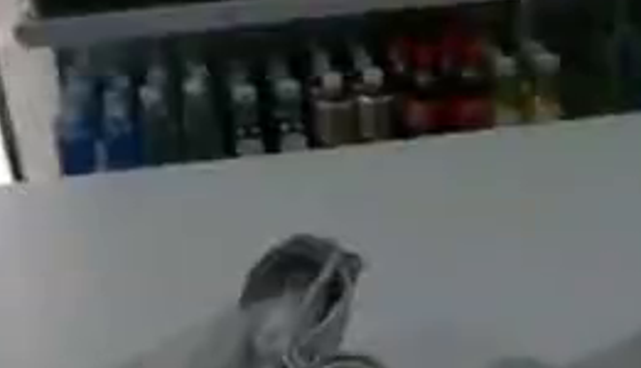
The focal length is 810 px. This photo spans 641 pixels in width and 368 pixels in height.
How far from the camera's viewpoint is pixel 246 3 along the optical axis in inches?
48.50

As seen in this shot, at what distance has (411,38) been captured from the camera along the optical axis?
1413mm

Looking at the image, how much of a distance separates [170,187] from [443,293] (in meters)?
0.20

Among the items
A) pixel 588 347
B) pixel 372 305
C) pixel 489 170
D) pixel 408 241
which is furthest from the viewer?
pixel 489 170

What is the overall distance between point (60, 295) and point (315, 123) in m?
0.97

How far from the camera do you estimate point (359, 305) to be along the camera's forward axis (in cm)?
39.1

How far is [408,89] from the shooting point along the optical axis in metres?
1.35

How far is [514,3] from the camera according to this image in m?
1.52

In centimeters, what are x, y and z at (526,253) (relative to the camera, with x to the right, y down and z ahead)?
(10.5, 3.6, 42.6)

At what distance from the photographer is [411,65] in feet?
4.42

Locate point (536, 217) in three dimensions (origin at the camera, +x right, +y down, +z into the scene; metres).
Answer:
(0.119, 0.019, 0.460)

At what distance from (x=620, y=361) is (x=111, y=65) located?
4.241ft

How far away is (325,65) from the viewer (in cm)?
140.5

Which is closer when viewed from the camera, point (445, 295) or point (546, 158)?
point (445, 295)

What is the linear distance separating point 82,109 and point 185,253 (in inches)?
38.29

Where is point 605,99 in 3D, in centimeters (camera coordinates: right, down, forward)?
(44.7, -13.4, 131.7)

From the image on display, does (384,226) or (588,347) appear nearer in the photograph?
(588,347)

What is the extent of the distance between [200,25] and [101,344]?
93.3 centimetres

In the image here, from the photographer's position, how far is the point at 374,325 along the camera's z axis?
1.233 ft

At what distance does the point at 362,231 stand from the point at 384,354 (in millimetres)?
108

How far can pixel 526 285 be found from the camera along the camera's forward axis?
399mm

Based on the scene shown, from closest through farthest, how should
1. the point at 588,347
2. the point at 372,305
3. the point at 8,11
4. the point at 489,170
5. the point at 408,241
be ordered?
1. the point at 588,347
2. the point at 372,305
3. the point at 408,241
4. the point at 489,170
5. the point at 8,11

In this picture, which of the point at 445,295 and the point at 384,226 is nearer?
the point at 445,295
